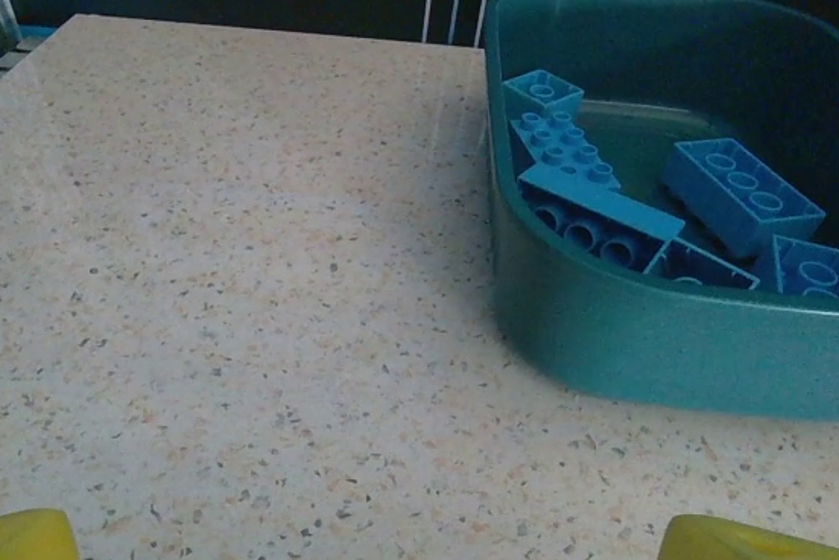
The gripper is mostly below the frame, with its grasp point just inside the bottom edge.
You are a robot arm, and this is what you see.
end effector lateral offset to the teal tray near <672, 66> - right 16.9 cm
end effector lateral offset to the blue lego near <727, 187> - right 15.8 cm
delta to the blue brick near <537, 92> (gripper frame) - right 9.2 cm, up 4.1 cm, forward 28.1 cm
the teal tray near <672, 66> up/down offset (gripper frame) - up 5.4 cm
